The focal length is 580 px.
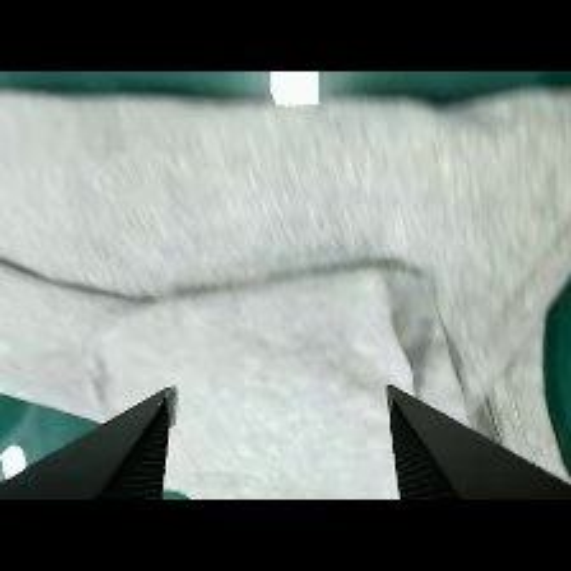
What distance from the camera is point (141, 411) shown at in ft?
0.486

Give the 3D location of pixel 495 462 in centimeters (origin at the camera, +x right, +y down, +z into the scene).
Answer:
(5.0, 2.9, 11.8)

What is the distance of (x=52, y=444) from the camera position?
37.8cm

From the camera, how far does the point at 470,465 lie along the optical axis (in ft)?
0.385

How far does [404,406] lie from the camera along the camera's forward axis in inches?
6.10

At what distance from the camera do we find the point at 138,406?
0.152 m

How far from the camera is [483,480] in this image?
11.1 centimetres

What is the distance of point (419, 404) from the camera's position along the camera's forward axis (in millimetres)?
154

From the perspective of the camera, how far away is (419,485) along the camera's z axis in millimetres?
143

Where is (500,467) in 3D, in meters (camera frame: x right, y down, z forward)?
(0.050, 0.030, 0.115)

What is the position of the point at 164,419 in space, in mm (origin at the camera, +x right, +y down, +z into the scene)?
(-22, 27, 154)

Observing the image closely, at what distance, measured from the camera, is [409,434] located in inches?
5.88
